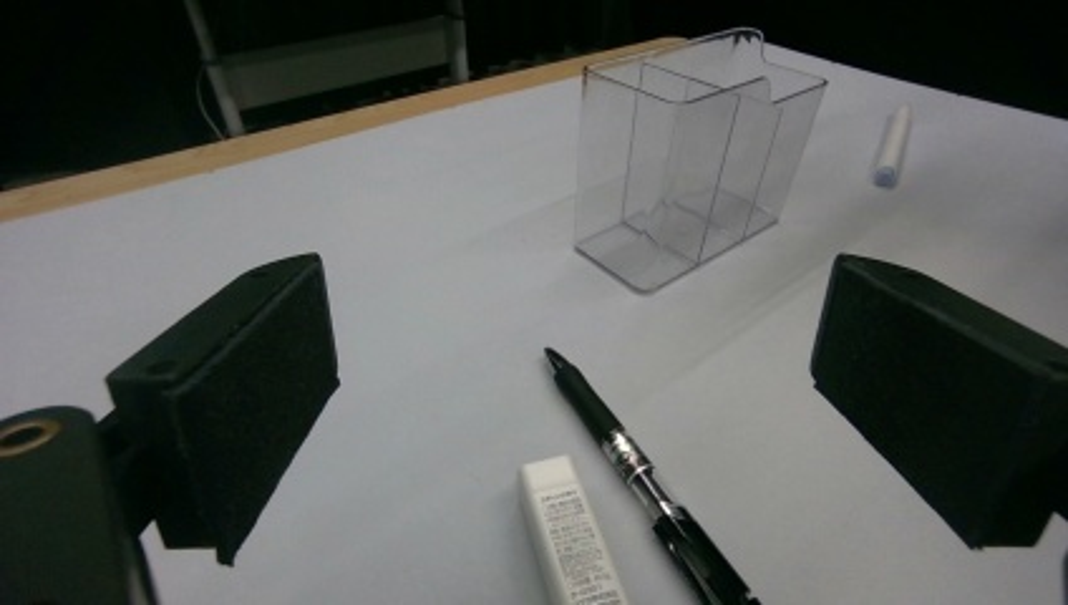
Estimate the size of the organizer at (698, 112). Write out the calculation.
Real size ~ 13.1 cm
Edge pixels: (692, 269), (707, 35)
Size in the image = sqrt((707 - 692)**2 + (269 - 35)**2) = 234 px
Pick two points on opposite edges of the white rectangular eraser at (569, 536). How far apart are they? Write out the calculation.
Real size ~ 2.0 cm
Edge pixels: (536, 549), (595, 527)
Size in the image = sqrt((595 - 536)**2 + (549 - 527)**2) = 63 px
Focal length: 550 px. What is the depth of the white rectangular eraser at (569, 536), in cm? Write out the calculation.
Distance from the camera = focal length * real size / size in the image = 550 * 2.0 / 63 = 17.5 cm
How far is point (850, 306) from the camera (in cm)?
8.6
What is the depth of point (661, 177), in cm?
24.5
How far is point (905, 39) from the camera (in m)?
0.823
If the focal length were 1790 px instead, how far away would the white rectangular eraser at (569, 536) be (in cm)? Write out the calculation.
Distance from the camera = focal length * real size / size in the image = 1790 * 2.0 / 63 = 56.8 cm
